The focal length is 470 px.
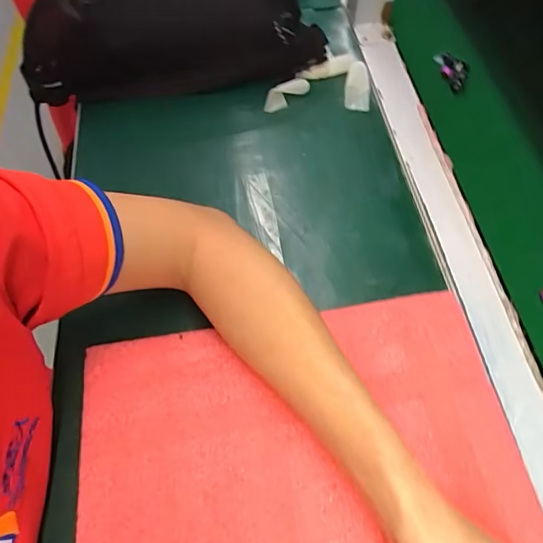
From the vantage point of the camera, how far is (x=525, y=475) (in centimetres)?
29.4

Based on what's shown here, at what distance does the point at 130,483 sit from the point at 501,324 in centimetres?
27.5

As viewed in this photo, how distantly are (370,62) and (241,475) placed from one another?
1.387 ft

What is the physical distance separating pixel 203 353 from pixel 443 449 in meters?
0.167

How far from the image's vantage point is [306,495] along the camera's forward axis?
0.959ft

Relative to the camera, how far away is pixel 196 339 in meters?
0.340

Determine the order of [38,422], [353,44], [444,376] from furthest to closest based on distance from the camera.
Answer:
[353,44] > [444,376] > [38,422]

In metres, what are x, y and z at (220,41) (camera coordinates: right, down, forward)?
(-0.050, -0.229, 0.443)

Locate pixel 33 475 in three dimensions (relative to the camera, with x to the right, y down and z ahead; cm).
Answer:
(-13.4, 11.4, 27.4)

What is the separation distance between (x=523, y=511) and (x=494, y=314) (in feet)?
0.419

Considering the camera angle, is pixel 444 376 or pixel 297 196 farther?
pixel 297 196

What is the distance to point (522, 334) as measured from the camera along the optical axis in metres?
0.345

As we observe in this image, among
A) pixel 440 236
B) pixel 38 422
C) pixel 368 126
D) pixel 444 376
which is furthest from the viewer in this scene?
pixel 368 126

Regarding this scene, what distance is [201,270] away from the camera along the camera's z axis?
0.310 m

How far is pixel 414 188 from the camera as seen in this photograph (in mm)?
411

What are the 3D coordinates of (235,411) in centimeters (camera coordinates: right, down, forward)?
(-2.3, 9.1, 31.6)

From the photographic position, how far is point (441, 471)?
29.7 cm

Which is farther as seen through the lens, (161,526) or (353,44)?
(353,44)

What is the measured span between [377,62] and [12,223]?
1.373 feet

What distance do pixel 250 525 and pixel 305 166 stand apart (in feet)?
0.924

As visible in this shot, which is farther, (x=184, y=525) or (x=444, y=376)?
(x=444, y=376)

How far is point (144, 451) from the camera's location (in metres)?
0.305

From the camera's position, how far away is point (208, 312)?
326mm
